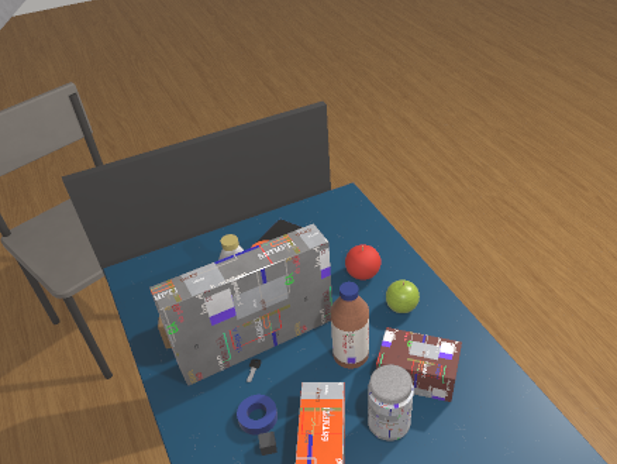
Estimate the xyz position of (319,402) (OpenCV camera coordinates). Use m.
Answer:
(0.016, 0.259, 0.898)

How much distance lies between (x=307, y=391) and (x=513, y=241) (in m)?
1.895

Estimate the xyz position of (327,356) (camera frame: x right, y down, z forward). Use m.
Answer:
(0.034, 0.220, 1.055)

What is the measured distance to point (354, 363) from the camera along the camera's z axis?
1.020m

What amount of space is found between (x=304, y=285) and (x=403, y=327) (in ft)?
0.691

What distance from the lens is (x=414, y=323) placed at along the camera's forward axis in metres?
1.095

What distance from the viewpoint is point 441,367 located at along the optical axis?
940mm

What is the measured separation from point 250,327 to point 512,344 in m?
1.451

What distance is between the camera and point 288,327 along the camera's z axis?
1.066 meters

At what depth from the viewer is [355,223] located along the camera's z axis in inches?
51.83

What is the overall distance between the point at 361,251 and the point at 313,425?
38.7cm

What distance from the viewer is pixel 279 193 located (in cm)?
155.0

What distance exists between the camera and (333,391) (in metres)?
0.911

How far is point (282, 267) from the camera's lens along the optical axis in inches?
38.15

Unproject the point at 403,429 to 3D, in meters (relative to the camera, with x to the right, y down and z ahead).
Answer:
(0.146, 0.305, 0.905)

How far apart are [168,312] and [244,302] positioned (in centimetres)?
12.5

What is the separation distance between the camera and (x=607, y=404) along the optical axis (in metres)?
1.951
